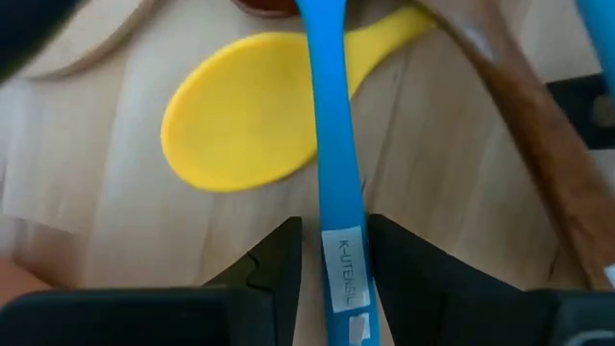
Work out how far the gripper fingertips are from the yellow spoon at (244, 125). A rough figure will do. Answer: The gap is 5 cm.
